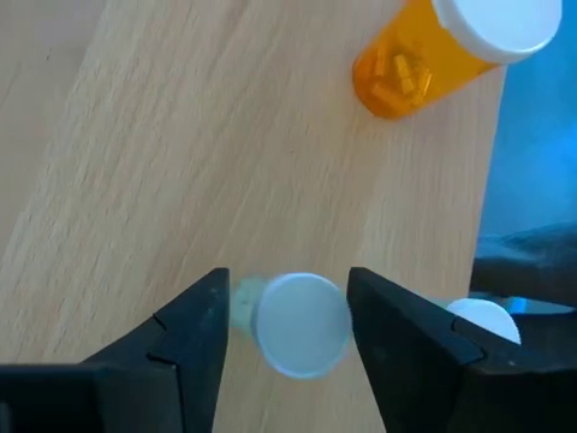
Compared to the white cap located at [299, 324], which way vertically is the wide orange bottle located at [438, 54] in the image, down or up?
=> up
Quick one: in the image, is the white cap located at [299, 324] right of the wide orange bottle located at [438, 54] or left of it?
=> left
